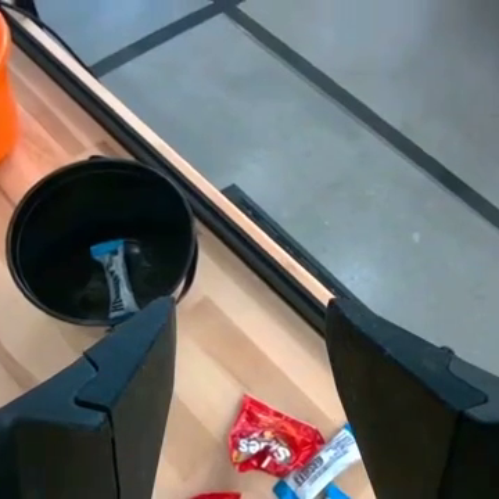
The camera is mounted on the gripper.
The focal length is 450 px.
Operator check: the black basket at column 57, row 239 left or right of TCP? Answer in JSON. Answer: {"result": "left"}
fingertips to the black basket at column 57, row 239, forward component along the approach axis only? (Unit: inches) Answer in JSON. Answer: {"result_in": 11.6}
